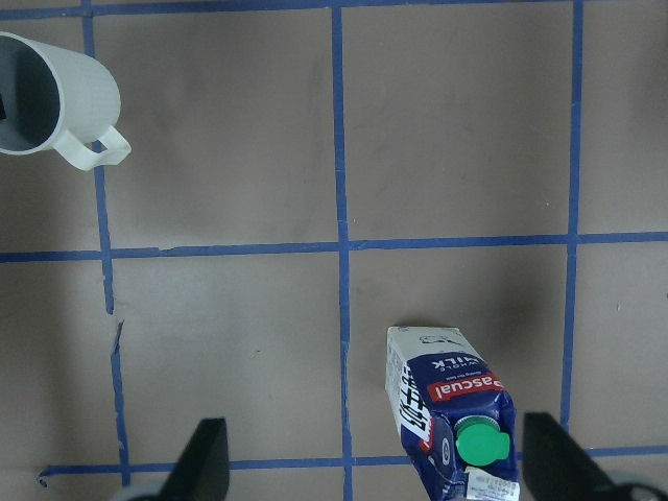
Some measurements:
**Question:** What is the distance between the camera and point column 524, row 372? Round it.
**Answer:** approx. 52 centimeters

**Question:** What's the camera depth reading for point column 163, row 385? Round it.
**Answer:** approx. 52 centimeters

**Question:** Work out how far point column 135, row 173 is from the camera's viewpoint. Round it.
**Answer:** approx. 49 centimeters

**Question:** please estimate depth for point column 95, row 395
Round it.
**Answer:** approx. 52 centimeters

**Question:** Distance between point column 163, row 385 and point column 135, row 173 please
Round it.
**Answer:** approx. 22 centimeters

**Question:** Let me know whether point column 520, row 389 is farther from the camera than 22 centimeters. (Y/N)
**Answer:** Y

**Question:** Are the camera and point column 531, row 203 separated by more than 100 centimeters? (Y/N)
**Answer:** N

**Question:** What's the 3D distance point column 524, row 372 to point column 95, row 395? Round it.
**Answer:** approx. 46 centimeters

